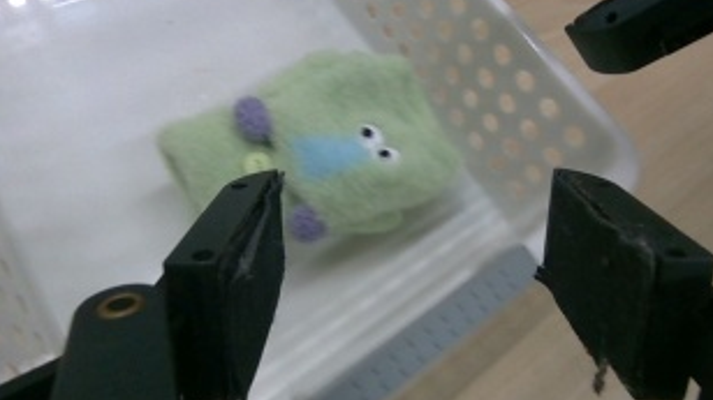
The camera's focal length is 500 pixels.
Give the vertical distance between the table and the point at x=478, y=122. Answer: It's 26 mm up.
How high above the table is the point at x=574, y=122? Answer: Its height is 70 mm.
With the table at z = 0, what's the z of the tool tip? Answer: The tips are 118 mm up.
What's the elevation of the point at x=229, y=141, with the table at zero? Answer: It's 39 mm up.
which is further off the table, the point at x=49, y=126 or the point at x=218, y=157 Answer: The point at x=218, y=157 is higher.
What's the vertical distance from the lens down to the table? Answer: The camera is at 218 mm.
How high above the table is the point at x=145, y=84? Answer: It's 0 mm up.
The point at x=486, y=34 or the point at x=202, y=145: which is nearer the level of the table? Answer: It's the point at x=202, y=145.
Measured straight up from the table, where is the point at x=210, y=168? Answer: Its height is 37 mm.
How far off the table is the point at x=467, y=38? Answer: It's 55 mm up.
